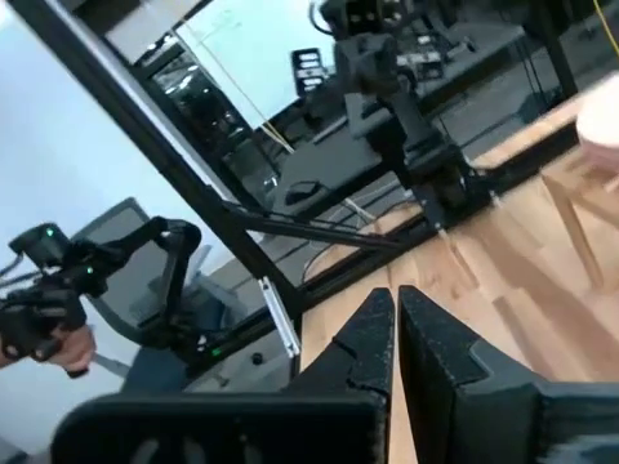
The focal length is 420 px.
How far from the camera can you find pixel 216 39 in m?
3.34

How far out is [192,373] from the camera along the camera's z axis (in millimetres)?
897

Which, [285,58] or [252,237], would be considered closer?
[252,237]

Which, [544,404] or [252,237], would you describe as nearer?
[544,404]

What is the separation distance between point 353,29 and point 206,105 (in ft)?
10.76

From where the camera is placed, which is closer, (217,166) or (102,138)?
(102,138)

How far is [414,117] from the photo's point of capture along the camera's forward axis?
681 millimetres

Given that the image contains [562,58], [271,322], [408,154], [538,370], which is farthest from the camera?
[562,58]

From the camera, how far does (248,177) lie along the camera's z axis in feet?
12.29

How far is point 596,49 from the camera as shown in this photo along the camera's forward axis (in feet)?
8.90

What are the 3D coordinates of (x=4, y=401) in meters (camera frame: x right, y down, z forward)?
(-1.848, 1.034, 2.720)

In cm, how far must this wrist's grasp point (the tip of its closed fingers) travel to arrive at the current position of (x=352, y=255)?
73.8

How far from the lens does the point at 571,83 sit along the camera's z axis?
2.54 metres

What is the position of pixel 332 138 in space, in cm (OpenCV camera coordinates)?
(8.5, -33.7, 150.9)

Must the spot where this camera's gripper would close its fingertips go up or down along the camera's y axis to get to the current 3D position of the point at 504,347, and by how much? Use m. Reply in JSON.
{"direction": "down", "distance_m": 0.117}

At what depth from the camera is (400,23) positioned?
20.11 inches

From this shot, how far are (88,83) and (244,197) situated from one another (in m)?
3.23

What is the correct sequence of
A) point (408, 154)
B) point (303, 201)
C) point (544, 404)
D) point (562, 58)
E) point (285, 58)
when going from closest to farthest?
point (544, 404) → point (408, 154) → point (303, 201) → point (562, 58) → point (285, 58)

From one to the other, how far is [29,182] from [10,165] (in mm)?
132

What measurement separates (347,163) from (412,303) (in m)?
1.11

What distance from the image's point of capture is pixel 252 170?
3719 mm

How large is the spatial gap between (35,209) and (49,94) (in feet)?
2.42

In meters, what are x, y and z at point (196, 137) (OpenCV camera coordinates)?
(-0.953, -0.811, 3.684)

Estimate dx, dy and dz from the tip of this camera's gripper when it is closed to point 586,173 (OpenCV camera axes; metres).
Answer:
(0.228, -0.072, 0.244)

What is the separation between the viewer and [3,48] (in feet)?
8.68

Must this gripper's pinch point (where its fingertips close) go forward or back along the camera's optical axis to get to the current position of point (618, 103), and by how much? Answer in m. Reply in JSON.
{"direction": "forward", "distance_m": 0.241}

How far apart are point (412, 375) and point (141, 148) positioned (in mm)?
671
